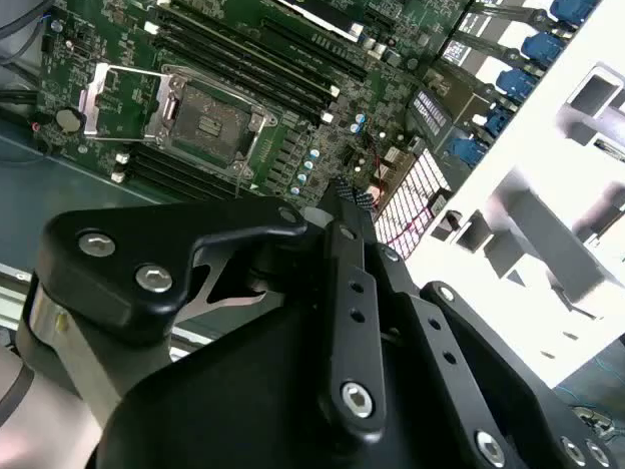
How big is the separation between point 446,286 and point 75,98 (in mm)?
353

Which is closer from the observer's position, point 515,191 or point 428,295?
point 428,295

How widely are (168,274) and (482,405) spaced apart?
0.209 feet

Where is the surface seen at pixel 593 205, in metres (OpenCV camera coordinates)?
(0.277, -0.028, 0.387)

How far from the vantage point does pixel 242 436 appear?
0.186 ft

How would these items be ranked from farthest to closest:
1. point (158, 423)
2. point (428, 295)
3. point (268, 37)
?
point (268, 37) > point (428, 295) > point (158, 423)

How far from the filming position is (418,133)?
1.076 feet

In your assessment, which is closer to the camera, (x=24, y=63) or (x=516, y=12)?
(x=516, y=12)

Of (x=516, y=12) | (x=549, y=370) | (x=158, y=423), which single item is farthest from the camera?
(x=549, y=370)

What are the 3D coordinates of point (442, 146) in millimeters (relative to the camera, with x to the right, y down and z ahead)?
(78, -53, 238)

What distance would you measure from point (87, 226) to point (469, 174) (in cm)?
18.0

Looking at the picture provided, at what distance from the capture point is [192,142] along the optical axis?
0.35 meters

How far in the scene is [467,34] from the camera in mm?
270

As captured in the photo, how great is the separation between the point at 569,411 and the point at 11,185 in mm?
381

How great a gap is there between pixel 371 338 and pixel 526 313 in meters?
0.47

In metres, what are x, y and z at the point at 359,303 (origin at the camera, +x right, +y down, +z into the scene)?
(0.010, 0.015, 0.087)

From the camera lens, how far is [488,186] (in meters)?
0.20

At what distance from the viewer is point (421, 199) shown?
10.81 inches

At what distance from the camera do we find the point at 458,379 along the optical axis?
77 mm

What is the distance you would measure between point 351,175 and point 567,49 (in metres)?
0.21

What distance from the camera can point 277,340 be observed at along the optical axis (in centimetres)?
7.7

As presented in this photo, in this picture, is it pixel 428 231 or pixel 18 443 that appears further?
pixel 18 443

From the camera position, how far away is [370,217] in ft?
0.48
